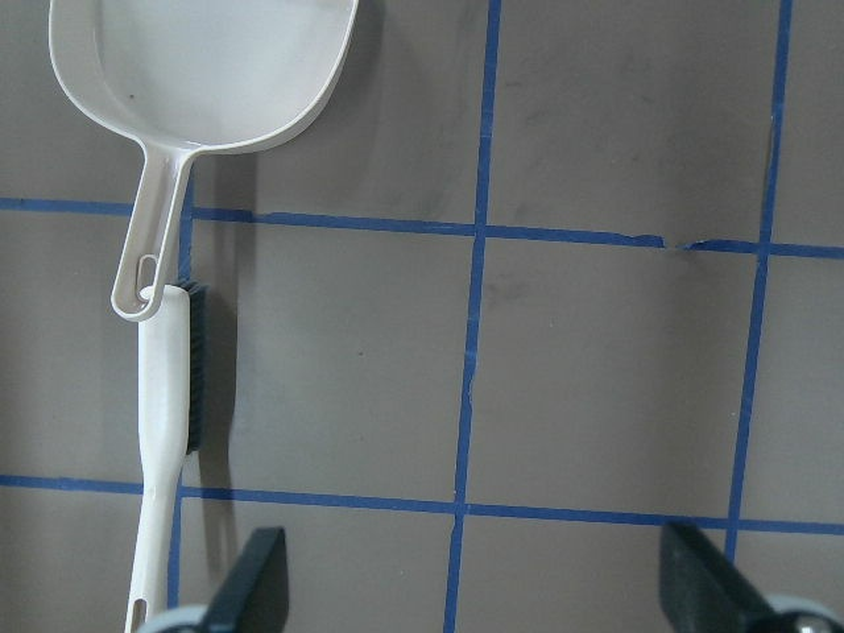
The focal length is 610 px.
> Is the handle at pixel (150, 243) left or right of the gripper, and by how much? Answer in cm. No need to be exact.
Left 21 cm.
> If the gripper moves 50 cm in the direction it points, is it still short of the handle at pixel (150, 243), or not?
Nope.
